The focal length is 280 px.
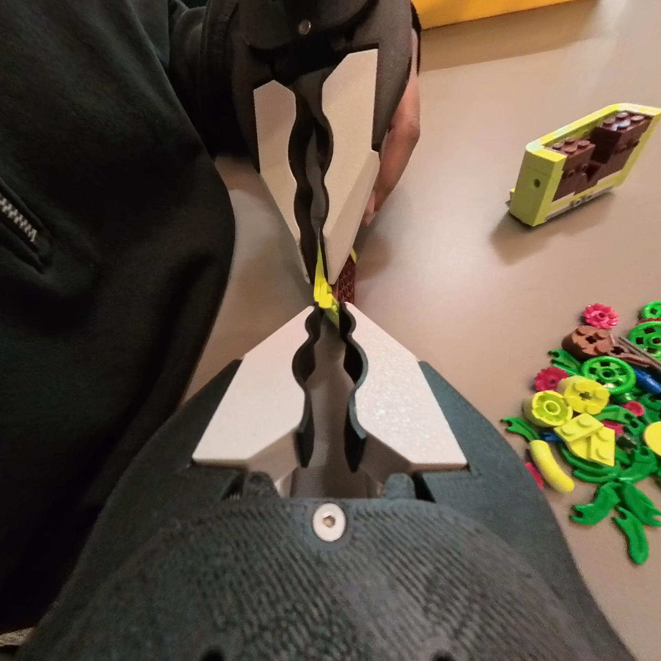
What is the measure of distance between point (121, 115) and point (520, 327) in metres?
0.25

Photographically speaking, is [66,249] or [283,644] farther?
[66,249]

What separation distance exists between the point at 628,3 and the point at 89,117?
0.47 metres

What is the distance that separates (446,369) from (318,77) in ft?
0.56

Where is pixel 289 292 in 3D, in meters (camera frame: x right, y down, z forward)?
(-0.029, -0.027, 0.198)

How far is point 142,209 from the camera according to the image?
0.17 m

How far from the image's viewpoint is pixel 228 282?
0.698 ft

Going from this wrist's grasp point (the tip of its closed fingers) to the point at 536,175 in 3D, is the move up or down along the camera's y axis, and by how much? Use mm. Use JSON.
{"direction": "up", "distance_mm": 76}

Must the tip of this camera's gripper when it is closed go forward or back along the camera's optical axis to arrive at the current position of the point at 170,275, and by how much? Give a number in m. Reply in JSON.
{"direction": "forward", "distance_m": 0.025}

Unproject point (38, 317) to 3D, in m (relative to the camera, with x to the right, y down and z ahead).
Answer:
(-0.130, -0.006, 0.123)

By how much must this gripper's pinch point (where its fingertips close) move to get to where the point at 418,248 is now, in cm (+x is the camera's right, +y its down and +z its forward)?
(6.2, -4.3, 4.1)

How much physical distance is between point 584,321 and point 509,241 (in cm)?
6.6

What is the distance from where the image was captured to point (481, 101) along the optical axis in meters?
0.25

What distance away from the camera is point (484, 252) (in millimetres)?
183

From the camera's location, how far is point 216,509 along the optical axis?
52 millimetres

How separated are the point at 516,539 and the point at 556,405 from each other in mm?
106

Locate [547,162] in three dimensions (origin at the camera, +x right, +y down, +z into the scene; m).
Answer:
(0.118, -0.092, 0.151)

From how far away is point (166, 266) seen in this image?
177 mm

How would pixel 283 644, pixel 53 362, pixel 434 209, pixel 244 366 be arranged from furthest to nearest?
pixel 434 209 → pixel 53 362 → pixel 244 366 → pixel 283 644

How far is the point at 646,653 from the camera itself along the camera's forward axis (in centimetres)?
10.1

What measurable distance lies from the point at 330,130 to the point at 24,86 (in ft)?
0.43

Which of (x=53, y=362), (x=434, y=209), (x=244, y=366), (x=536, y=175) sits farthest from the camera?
(x=434, y=209)

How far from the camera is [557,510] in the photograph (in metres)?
0.12

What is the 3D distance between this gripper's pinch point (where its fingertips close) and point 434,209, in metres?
0.12

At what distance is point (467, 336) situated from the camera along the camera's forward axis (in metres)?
0.16

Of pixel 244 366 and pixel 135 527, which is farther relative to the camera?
pixel 244 366
